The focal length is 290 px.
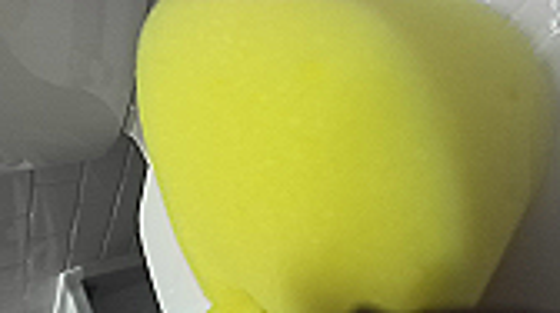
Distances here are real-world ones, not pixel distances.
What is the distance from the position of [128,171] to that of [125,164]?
0.023 metres

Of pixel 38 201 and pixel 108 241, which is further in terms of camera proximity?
pixel 108 241

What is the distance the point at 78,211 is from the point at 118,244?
18.9 centimetres

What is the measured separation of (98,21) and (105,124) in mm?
115

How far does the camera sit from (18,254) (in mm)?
617

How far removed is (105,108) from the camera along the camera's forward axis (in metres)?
0.321

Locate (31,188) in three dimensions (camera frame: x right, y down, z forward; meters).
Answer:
(-0.444, 0.054, 0.534)

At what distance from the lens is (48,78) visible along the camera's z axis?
0.274 metres

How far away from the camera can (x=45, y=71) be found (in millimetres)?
269

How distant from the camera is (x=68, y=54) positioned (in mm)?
271

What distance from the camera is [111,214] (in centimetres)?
69.5

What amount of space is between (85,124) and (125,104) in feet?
0.158

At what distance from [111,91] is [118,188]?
0.404 m

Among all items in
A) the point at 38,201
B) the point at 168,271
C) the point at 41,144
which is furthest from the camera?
the point at 38,201

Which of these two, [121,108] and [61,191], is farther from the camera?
[61,191]

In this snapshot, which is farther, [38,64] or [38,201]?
[38,201]

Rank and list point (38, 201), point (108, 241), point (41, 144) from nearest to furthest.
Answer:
point (41, 144) → point (38, 201) → point (108, 241)

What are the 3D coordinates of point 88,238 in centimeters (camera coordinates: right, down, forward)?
(-44.6, 19.2, 70.4)

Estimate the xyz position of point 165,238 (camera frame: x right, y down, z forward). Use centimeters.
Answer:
(-8.9, 6.6, 24.1)

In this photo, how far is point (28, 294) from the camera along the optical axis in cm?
71.3

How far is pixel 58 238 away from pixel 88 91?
516 millimetres

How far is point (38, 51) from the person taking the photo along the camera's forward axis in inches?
10.14

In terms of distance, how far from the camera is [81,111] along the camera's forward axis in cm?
31.1
